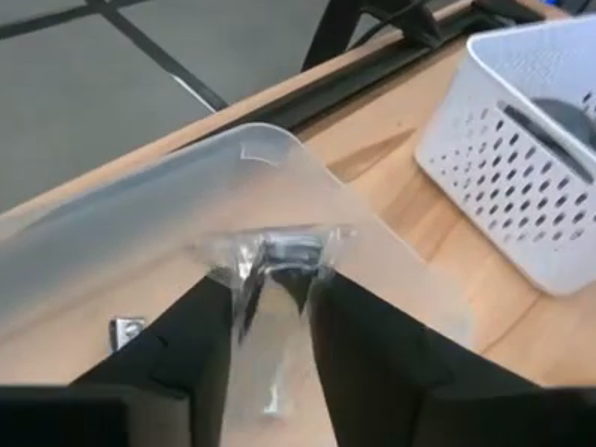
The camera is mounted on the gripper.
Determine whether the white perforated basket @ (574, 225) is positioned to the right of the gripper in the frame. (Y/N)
Y
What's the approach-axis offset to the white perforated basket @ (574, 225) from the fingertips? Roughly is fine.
5 in from the fingertips.
